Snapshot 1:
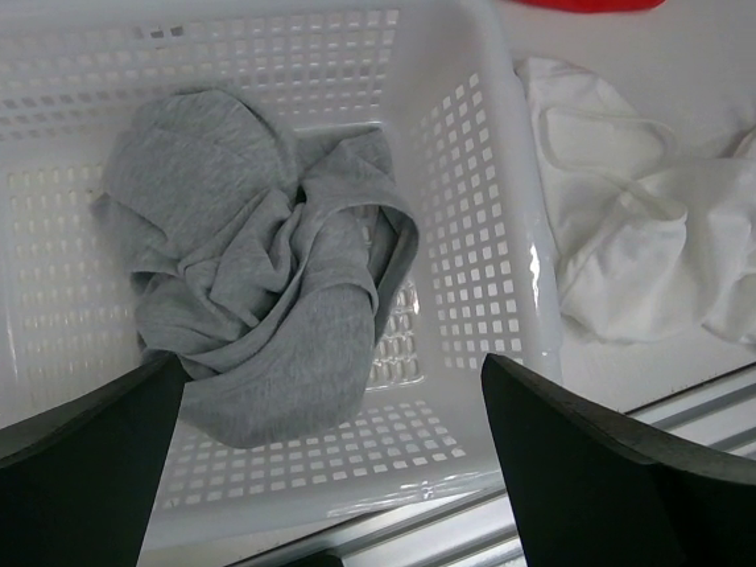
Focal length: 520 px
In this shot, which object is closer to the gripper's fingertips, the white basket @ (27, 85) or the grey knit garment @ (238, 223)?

The grey knit garment

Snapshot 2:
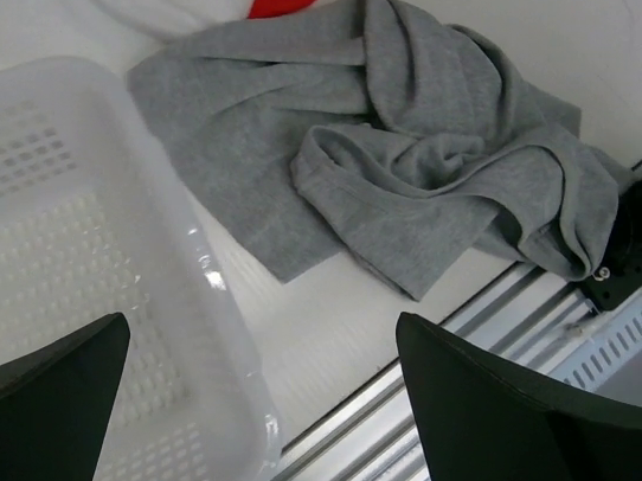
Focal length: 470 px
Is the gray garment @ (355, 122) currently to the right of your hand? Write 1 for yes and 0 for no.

1

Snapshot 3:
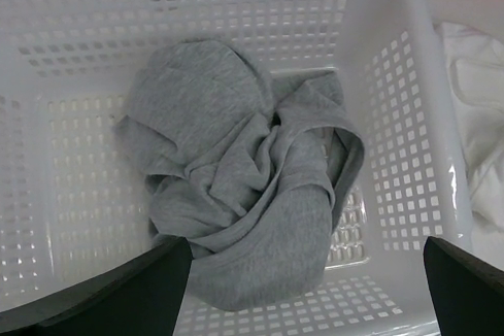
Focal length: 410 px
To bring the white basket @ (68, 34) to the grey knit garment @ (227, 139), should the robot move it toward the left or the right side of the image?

Right

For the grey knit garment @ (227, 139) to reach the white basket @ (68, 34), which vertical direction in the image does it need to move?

Up

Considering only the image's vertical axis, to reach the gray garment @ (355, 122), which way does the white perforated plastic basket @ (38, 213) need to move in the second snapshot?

Up

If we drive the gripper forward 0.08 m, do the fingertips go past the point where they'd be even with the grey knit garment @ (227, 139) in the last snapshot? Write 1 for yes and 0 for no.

0

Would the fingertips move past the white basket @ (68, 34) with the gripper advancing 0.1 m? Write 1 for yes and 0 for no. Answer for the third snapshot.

0

